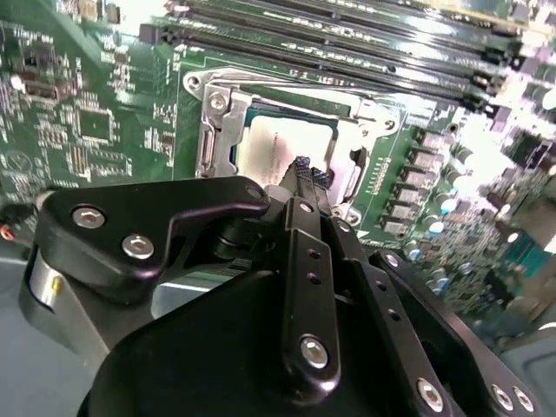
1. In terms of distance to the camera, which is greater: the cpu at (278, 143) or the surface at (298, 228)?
The cpu at (278, 143) is the farther one.
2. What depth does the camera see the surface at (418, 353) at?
It's roughly 74 mm from the lens.
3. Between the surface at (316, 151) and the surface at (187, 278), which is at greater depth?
The surface at (187, 278), by depth.
